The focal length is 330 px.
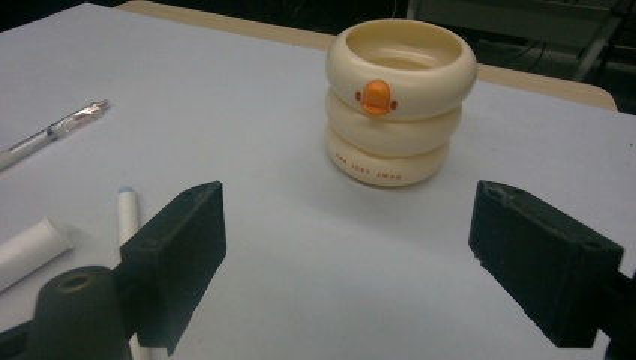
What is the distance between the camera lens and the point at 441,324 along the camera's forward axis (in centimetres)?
18.8

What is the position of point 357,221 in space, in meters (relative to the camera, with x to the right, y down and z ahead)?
(0.030, 0.031, 0.239)

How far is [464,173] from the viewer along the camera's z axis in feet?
0.896

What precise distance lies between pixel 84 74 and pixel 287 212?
1.078 ft

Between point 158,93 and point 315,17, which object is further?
point 315,17

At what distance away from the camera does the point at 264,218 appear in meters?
0.241

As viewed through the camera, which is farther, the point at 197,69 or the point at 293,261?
the point at 197,69

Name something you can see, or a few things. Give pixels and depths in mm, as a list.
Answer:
- orange beak [375, 98]: 197 mm

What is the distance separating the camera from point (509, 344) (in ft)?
0.593

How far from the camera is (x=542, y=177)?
0.884 ft

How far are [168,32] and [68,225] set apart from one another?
1.128 ft

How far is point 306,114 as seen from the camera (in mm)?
331

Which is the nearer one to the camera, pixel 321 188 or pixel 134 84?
pixel 321 188

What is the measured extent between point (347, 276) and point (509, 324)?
9.7 centimetres

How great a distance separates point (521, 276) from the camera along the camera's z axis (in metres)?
0.077

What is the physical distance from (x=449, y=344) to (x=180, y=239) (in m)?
0.171

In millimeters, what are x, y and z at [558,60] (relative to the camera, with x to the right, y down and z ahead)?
(1239, -610, 1661)

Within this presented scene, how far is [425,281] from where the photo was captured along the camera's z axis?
0.207m
